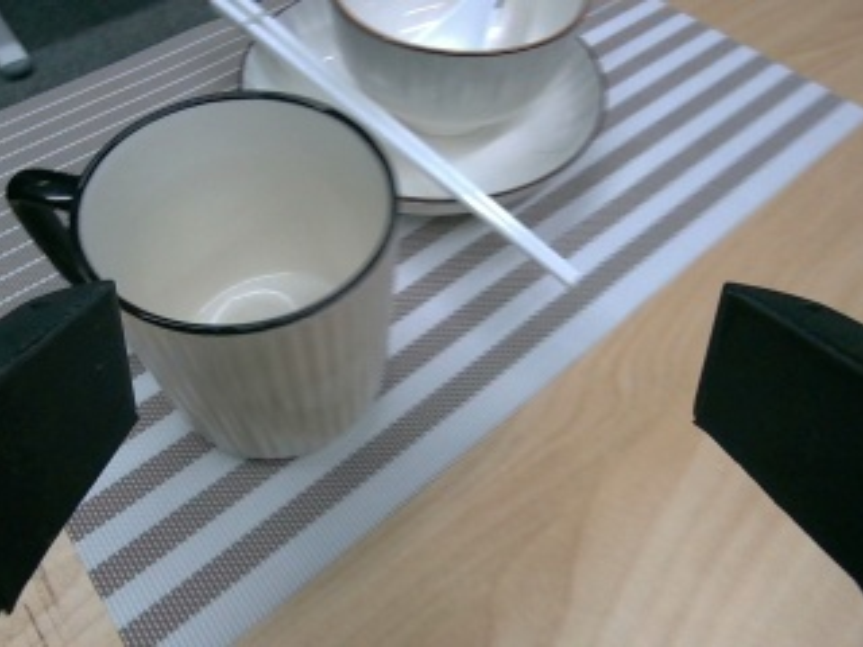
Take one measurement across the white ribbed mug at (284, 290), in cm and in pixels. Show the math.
True size ≈ 11.7 cm
Edge pixels: (159, 108), (365, 408)
Apparent size = √((365 - 159)² + (408 - 108)²) = 364 px
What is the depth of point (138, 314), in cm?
13.8
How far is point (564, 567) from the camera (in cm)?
20.0
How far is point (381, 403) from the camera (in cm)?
23.2
